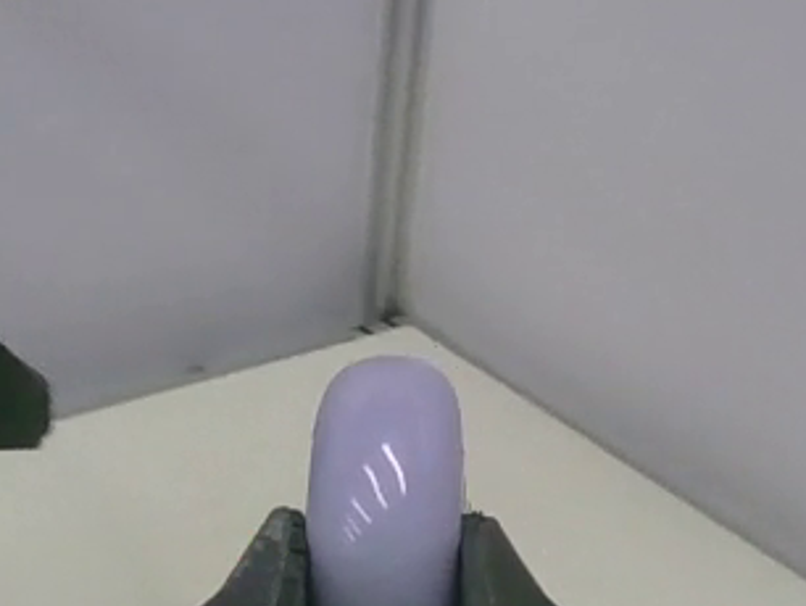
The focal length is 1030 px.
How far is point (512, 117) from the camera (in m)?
0.785
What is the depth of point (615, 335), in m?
0.760
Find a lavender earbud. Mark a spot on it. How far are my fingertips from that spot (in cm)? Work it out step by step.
Where the fingertips would meet: pixel (389, 537), depth ≈ 14.9 cm
Lavender earbud: pixel (385, 480), depth ≈ 12.5 cm
Forward = object depth - fingertip depth = 12.5 - 14.9 = -2.4 cm
Right of the fingertips ≈ 0.0 cm
Down from the fingertips ≈ -1.0 cm
Distance = sqrt(forward^2 + right^2 + down^2) = sqrt((-2.4)^2 + 0.0^2 + (-1.0)^2) = 2.6 cm
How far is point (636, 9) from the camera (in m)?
0.673
